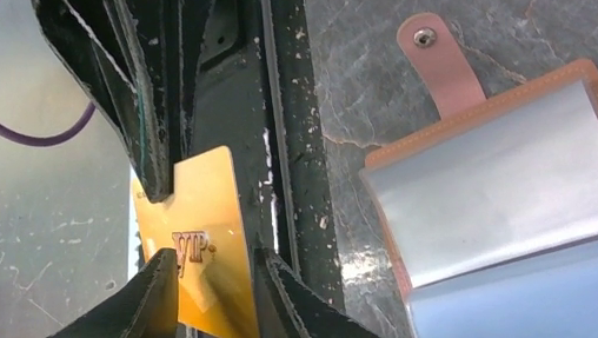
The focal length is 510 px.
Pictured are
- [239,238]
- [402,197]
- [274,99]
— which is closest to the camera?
[239,238]

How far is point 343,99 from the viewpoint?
11.82 inches

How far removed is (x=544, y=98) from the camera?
0.233m

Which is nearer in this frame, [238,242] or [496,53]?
[238,242]

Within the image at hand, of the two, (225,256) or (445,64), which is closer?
(225,256)

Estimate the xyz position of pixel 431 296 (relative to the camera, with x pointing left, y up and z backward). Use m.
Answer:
(-0.057, -0.056, -0.230)

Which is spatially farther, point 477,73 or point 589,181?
point 477,73

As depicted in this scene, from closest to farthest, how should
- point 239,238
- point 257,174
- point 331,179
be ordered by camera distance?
point 239,238
point 331,179
point 257,174

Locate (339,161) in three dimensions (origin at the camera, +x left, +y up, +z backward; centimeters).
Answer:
(-2.1, 0.4, -28.8)

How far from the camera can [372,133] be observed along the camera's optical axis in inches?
11.14

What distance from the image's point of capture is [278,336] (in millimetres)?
89

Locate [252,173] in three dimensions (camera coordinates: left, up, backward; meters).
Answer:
(0.030, -0.003, -0.318)

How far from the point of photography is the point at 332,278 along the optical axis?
0.274 m

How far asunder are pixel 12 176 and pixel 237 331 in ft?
1.494

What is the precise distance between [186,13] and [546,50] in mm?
177

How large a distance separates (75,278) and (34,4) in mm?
272

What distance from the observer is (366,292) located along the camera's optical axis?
0.255 metres

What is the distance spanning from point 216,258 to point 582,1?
20.7cm

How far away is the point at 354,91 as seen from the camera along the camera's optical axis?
0.298 m

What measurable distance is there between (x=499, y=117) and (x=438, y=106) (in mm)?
32

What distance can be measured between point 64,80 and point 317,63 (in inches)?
11.77

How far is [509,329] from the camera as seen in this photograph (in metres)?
0.211

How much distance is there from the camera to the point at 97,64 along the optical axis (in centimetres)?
16.8
